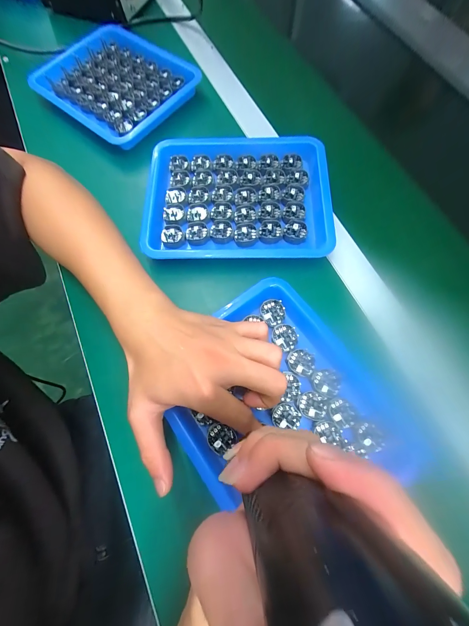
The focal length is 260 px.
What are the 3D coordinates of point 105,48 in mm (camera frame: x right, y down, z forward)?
(-214, -437, 438)

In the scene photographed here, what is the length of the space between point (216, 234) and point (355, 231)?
5.872ft

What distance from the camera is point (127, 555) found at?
33.9 centimetres

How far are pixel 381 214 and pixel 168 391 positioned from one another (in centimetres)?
181.9

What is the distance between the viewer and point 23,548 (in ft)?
0.778

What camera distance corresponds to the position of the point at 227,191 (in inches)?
13.24

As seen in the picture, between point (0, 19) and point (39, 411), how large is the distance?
33.31 inches

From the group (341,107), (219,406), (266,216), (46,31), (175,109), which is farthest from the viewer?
(341,107)

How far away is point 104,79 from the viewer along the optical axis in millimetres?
409

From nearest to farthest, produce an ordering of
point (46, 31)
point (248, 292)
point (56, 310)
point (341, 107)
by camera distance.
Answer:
point (248, 292) → point (46, 31) → point (56, 310) → point (341, 107)

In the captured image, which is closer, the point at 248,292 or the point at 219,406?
the point at 219,406

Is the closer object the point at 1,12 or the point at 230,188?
the point at 230,188

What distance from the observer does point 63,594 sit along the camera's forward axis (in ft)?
0.972

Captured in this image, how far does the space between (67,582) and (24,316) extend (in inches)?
44.73

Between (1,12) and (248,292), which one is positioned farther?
(1,12)

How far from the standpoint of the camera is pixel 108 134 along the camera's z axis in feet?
1.178

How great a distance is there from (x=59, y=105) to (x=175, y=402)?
18.26 inches

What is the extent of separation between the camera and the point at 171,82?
41.2 centimetres

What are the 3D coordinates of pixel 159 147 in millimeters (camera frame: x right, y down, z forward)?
(-98, -216, 346)

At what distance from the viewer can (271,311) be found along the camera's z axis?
0.932 ft

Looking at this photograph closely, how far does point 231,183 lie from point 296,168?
0.285 ft

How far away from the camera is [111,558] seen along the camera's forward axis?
335 mm

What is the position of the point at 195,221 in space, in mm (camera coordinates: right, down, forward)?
(-47, -111, 322)
